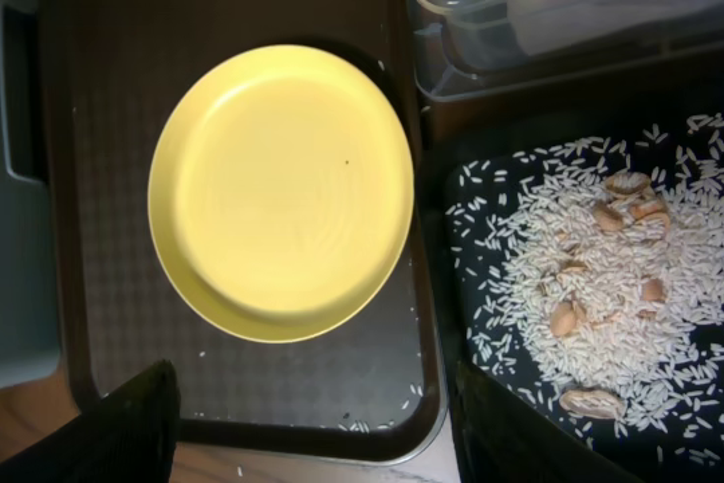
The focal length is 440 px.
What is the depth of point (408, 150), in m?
0.251
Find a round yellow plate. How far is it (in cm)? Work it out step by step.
Pixel: (279, 192)
Endpoints: (280, 46), (280, 341)
Size in pixels = 341 - 46 = 295 px
True size ≈ 19.3 cm
Distance from the camera = focal length * true size / size in pixels = 440 * 19.3 / 295 = 28.8 cm
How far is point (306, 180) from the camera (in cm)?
28.1
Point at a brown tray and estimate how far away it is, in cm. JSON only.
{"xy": [270, 395], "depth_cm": 29.4}
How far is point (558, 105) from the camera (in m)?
0.227
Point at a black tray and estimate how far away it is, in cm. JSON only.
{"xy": [503, 431], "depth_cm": 6.7}
